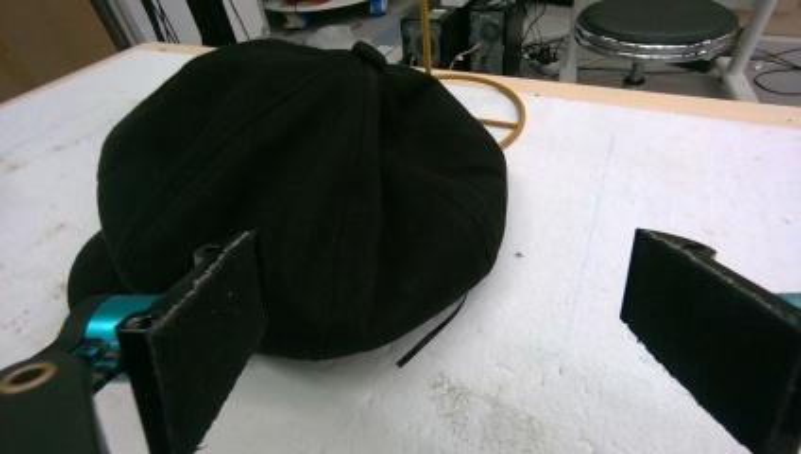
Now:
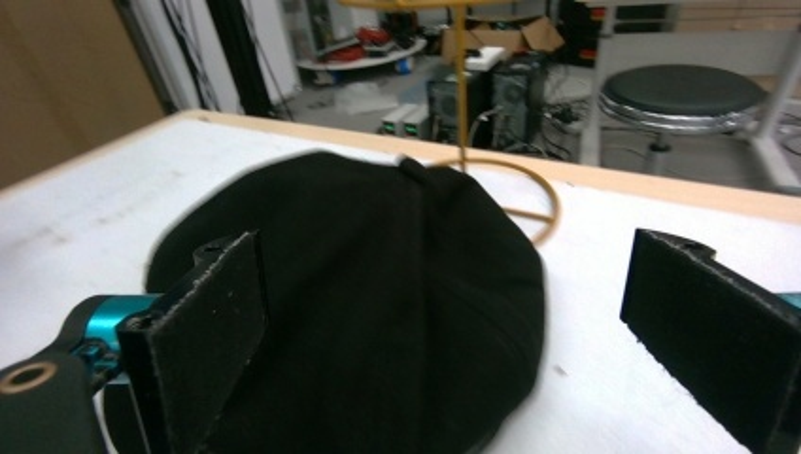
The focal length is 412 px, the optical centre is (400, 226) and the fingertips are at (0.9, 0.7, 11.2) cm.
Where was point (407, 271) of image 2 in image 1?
[363, 148]
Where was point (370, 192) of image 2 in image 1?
[324, 73]
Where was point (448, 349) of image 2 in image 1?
[407, 223]
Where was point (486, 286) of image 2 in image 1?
[447, 173]
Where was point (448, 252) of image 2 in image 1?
[409, 143]
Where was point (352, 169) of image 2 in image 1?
[304, 52]
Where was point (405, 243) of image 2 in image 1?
[361, 121]
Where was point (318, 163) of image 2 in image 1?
[267, 45]
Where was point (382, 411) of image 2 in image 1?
[339, 274]
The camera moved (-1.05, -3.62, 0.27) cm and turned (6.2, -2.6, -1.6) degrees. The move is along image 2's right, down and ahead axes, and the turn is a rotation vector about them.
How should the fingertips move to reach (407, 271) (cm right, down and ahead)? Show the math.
In image 1: (363, 148)
Lens distortion: small
Corrected for the turn = (363, 148) rotated by (-6.2, 2.6, 1.6) degrees = (384, 193)
Parallax in y = 193 − 271 = -78 px
Pixels from centre = 193 − 226 = -33 px
Depth = (focal length × move down − pixels from centre × move ahead) ÷ parallax = (412 × (-3.62) − (-33) × 0.27) ÷ (-78) = (-1491.44 − (-8.91)) ÷ (-78) = -1482.53 ÷ (-78) = 19.0 cm
Right of the camera = (x − centre x) × depth ÷ focal length = (407 − 400) × 19.0 ÷ 412 = 0.3 cm
Down from the camera = (y − centre y) × depth ÷ focal length = (271 − 226) × 19.0 ÷ 412 = 2.1 cm
Offset = (right, down, depth) − fingertips = (0.3, 2.1, 19.0) − (0.9, 0.7, 11.2) = (-0.6, 1.4, 7.8) cm
Between the fingers? no
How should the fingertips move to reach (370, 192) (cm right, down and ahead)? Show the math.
In image 1: (324, 73)
Lens distortion: small
Corrected for the turn = (324, 73) rotated by (-6.2, 2.6, 1.6) degrees = (349, 121)
Parallax in y = 121 − 192 = -71 px
Pixels from centre = 121 − 226 = -105 px
Depth = (focal length × move down − pixels from centre × move ahead) ÷ parallax = (412 × (-3.62) − (-105) × 0.27) ÷ (-71) = (-1491.44 − (-28.35)) ÷ (-71) = -1463.09 ÷ (-71) = 20.6 cm
Right of the camera = (x − centre x) × depth ÷ focal length = (370 − 400) × 20.6 ÷ 412 = -1.5 cm
Down from the camera = (y − centre y) × depth ÷ focal length = (192 − 226) × 20.6 ÷ 412 = -1.7 cm
Offset = (right, down, depth) − fingertips = (-1.5, -1.7, 20.6) − (0.9, 0.7, 11.2) = (-2.4, -2.4, 9.4) cm
Between the fingers? no
